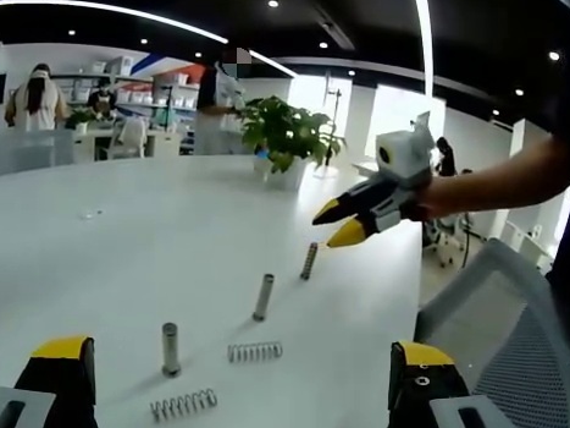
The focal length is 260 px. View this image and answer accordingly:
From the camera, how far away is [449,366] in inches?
3.03

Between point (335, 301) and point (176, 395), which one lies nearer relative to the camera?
point (176, 395)

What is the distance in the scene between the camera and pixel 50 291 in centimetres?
20.3

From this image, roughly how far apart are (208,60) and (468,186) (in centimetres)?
604.6

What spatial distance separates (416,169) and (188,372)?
33.3 centimetres

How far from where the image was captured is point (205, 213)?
1.833 feet

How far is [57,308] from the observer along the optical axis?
0.187m

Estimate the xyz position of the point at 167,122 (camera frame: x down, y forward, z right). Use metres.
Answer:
(-1.517, 3.733, -1.870)

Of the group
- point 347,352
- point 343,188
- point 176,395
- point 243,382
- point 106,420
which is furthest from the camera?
point 343,188

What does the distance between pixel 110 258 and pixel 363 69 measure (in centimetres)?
586.6

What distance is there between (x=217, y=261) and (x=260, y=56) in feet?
20.408

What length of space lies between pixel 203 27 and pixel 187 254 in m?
5.528

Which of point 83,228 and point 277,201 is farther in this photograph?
point 277,201

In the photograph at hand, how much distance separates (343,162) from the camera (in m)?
5.210

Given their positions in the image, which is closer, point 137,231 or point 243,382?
point 243,382

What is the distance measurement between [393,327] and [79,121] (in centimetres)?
356.6

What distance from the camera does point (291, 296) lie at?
333mm

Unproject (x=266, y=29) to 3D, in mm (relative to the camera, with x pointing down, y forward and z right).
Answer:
(-3598, 4134, -224)

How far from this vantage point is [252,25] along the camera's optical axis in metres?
3.979

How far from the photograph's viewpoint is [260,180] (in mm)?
1009

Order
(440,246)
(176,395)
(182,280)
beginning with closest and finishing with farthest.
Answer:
1. (176,395)
2. (182,280)
3. (440,246)

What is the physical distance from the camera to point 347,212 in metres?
0.350

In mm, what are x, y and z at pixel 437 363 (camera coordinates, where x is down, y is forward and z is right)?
(60, 80, 66)
